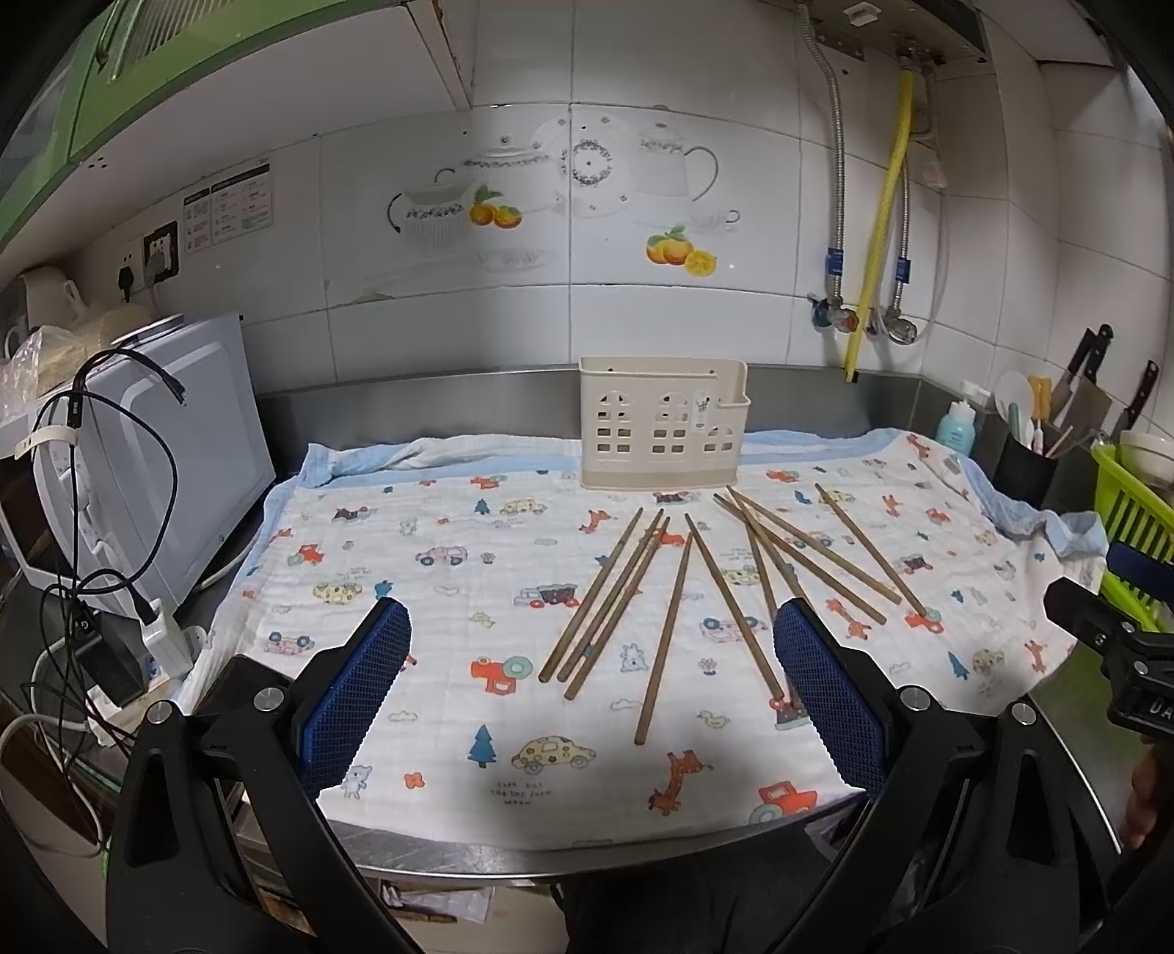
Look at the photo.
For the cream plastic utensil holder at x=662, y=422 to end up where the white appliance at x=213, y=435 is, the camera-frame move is 50.5 centimetres to the left, 1.3 centimetres down and 11.2 centimetres back.
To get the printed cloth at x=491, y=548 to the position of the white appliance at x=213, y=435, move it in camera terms 33.1 centimetres to the left, 11.6 centimetres up and 5.1 centimetres back.
